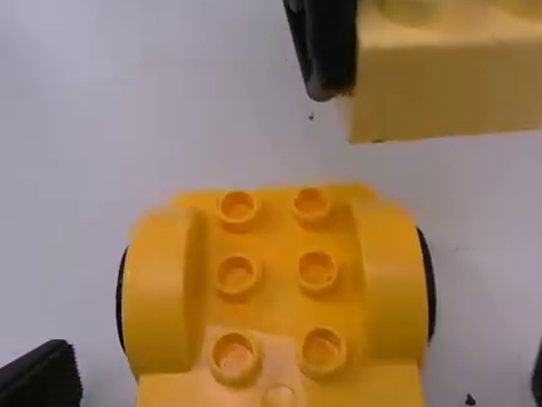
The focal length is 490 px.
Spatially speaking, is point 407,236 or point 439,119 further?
point 407,236

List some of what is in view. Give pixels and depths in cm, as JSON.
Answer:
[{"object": "yellow chassis", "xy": [274, 267], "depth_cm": 10.2}, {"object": "yellow block", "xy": [461, 54], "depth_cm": 6.1}]

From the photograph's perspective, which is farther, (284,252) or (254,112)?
(254,112)

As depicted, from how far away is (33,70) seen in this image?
176 mm

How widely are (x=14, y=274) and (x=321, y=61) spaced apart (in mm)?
104

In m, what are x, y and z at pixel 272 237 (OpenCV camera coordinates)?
(0.000, 0.007, 0.107)

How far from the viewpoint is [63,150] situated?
153 mm

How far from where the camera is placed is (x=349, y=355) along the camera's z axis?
91mm

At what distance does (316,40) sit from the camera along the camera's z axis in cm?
6.2

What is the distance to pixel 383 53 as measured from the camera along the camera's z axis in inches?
2.39

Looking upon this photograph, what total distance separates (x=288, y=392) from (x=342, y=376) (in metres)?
0.010

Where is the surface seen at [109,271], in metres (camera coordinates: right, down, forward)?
(-0.041, 0.017, 0.128)

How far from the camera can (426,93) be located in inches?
2.60

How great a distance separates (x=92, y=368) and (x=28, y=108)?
0.310ft

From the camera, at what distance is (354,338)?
9.2 cm

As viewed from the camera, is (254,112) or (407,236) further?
(254,112)

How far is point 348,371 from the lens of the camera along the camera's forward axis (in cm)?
8.9

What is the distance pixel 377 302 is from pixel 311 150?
0.068 meters
